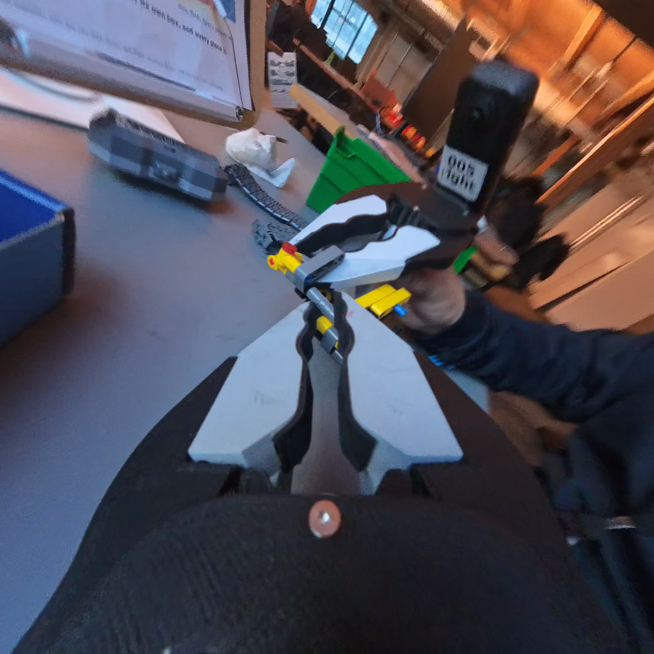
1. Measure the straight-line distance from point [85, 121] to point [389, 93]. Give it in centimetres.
About 419.0 cm, straight-line.
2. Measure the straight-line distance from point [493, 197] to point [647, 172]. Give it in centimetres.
About 542.3 cm, straight-line.
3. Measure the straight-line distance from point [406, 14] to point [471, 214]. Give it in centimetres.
About 739.1 cm, straight-line.
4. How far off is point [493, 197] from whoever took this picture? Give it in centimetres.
Roughly 162.6 cm.
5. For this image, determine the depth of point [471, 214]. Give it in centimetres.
22.0 cm from the camera.
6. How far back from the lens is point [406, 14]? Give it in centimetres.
Approximately 494.1 cm.
